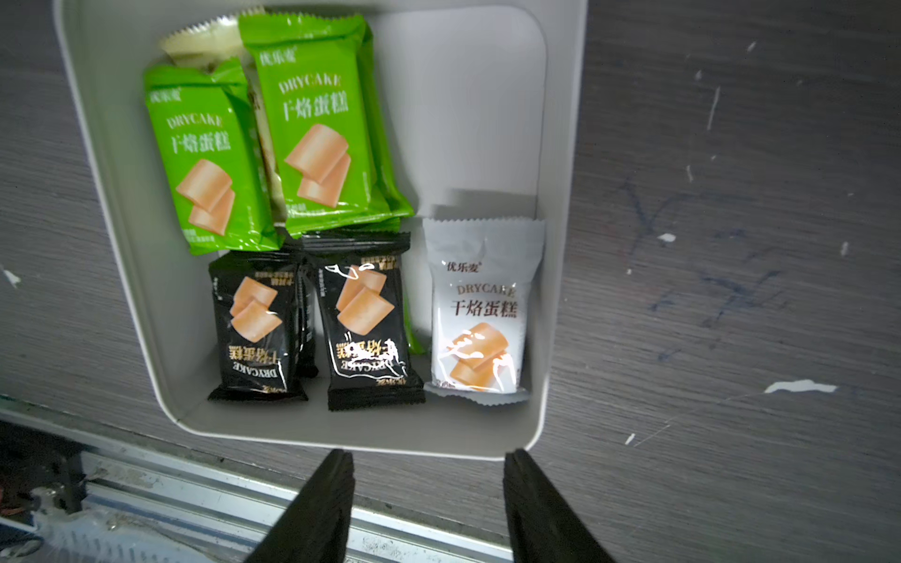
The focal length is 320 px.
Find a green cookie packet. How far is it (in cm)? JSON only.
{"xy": [198, 104], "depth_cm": 13.4}
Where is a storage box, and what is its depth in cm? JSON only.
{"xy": [477, 65], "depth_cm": 15.0}
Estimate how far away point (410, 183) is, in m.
0.168
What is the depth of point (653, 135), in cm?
14.9
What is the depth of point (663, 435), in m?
0.189
